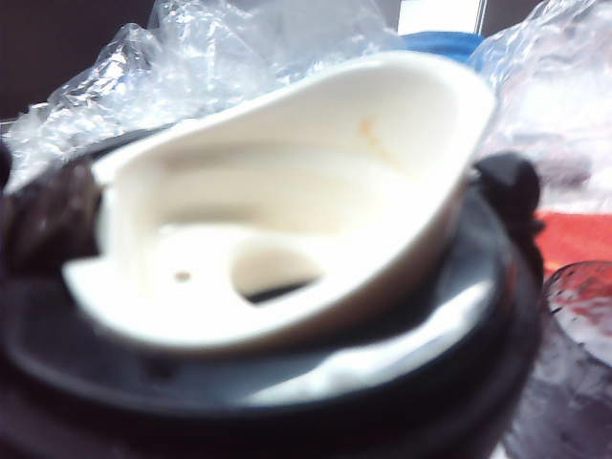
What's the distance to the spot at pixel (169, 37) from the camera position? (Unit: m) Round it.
0.33m
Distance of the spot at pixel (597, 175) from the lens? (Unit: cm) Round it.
46cm
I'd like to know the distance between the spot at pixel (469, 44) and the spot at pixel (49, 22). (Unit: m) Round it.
0.47m
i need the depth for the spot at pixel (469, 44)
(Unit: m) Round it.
0.53m
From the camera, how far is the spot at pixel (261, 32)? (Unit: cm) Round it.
35cm
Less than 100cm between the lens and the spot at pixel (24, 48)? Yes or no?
yes
